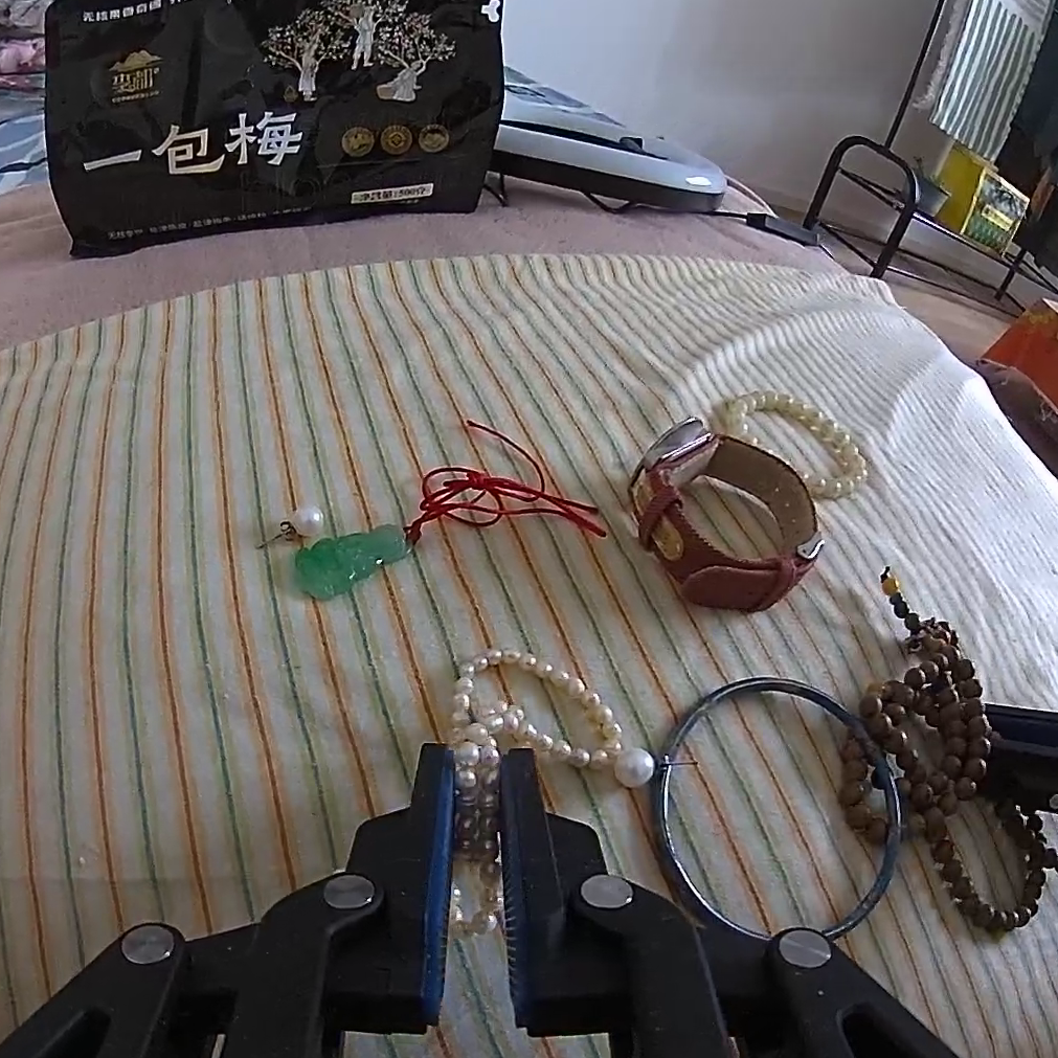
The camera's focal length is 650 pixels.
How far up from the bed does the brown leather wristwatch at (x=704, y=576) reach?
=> I'd say 2.0 cm.
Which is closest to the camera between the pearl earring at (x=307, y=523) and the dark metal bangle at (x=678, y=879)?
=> The dark metal bangle is in front.
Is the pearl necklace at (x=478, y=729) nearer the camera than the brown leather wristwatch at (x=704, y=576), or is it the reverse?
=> The pearl necklace is the nearer one.
